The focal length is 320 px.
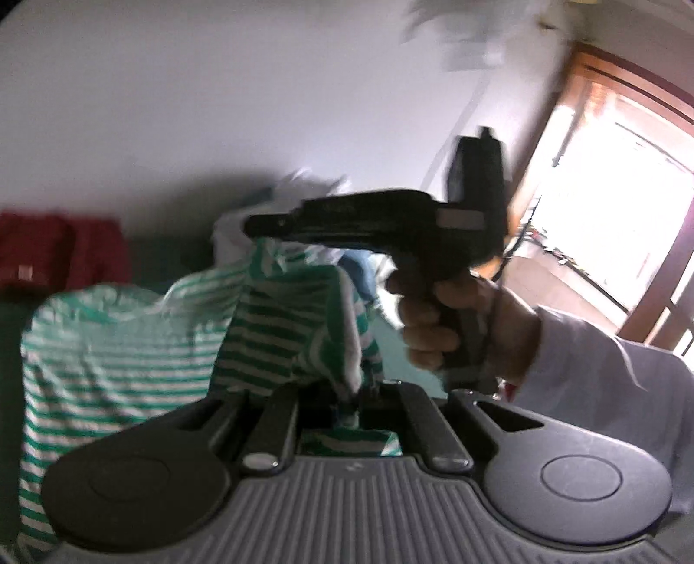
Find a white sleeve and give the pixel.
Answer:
(607, 391)

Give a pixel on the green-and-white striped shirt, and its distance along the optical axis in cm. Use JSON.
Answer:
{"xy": [109, 360], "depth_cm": 30.8}

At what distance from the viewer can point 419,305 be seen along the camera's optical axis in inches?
9.07

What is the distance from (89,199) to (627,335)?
6.231ft

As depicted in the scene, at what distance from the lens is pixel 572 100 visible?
1239 mm

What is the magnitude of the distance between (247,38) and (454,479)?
649mm

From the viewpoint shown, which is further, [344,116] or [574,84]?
[574,84]

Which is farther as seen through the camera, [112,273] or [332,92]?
[332,92]

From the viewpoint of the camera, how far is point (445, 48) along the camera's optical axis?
682mm

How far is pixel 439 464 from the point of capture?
0.200ft

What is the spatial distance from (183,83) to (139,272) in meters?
0.340

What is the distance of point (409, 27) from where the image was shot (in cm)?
58.3

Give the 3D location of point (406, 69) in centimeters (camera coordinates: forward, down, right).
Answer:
(67.0, -55.7, 12.0)

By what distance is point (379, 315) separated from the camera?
0.708 m

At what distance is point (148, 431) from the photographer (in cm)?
6.4

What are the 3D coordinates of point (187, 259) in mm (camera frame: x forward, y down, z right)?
(569, -61, -336)

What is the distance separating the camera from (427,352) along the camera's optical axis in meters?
0.238

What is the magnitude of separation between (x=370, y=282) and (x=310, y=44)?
20.26 inches
